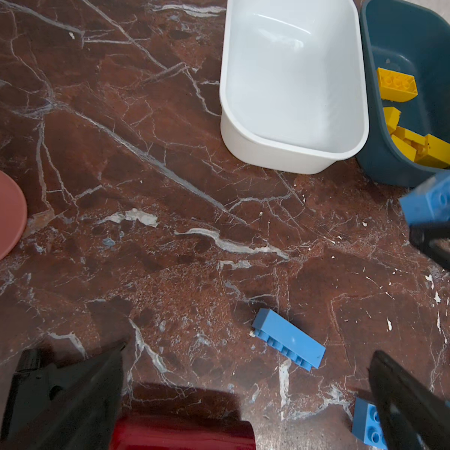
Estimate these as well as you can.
[request] Assuming the blue brick at <292, 342> and the yellow lego at <435, 153> were identical in real size, which would cover fewer pixels, the yellow lego at <435, 153> or the blue brick at <292, 342>?
[reply] the yellow lego
[request] Does dragging the yellow brick at <392, 113> leftward take it away from the middle of the image?
[reply] no
[request] Measured horizontally, which is nearer the left border of the photo: the blue brick at <292, 342> or the yellow brick at <392, 113>?
[reply] the blue brick
[request] If this photo were printed on thin paper and viewed through the back against a light, would the blue brick at <292, 342> appear to the right or left of the yellow lego at <435, 153>?
[reply] right
